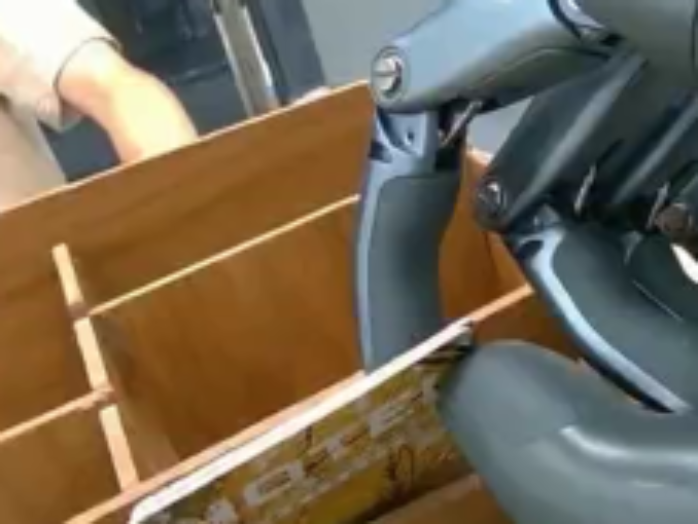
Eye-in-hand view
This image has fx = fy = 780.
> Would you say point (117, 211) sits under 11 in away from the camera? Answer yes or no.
yes
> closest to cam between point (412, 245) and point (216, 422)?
point (412, 245)
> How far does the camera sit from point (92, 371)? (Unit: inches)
6.8 in
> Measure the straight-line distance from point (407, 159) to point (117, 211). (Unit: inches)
4.0 in
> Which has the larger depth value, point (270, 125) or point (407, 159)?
point (270, 125)
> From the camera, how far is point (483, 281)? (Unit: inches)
8.5 in
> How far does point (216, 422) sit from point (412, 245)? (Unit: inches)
3.7 in
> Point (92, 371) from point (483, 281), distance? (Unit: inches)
4.0 in
